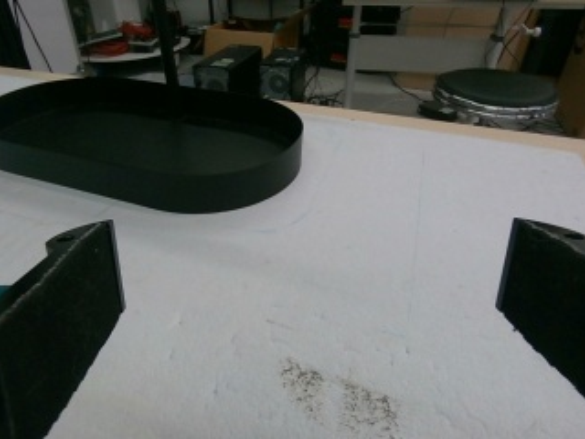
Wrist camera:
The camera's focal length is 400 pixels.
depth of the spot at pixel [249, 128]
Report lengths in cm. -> 37.2 cm.
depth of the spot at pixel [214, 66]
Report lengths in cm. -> 155.4 cm.
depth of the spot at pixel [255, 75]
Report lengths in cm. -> 179.2 cm.
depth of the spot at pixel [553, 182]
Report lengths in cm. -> 31.1 cm.
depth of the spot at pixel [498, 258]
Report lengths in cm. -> 23.7 cm.
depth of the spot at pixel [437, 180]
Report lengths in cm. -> 31.1 cm.
